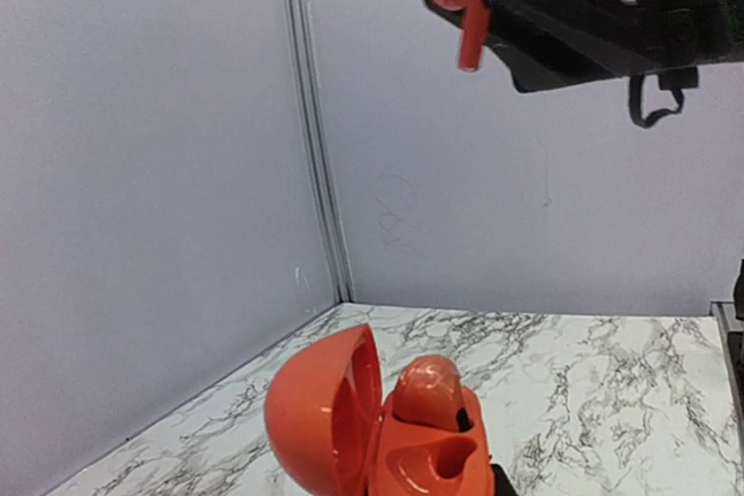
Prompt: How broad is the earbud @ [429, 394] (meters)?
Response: 0.013m

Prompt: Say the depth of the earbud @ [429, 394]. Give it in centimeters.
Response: 8.2cm

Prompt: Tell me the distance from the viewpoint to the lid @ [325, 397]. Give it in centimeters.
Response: 6.5cm

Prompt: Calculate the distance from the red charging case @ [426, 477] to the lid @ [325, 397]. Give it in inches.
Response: 0.9in

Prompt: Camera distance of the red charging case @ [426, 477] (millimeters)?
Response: 69mm

